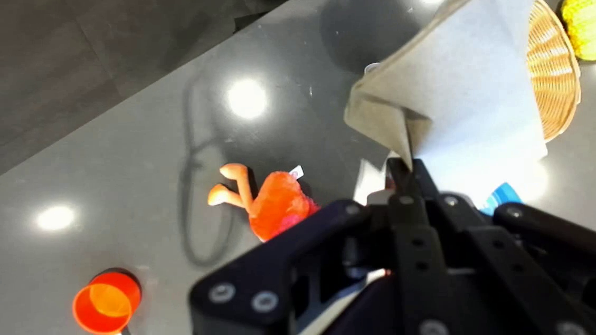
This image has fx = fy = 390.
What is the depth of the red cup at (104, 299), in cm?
51.1
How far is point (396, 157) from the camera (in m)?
0.166
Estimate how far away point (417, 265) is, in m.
0.089
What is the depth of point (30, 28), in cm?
153.9
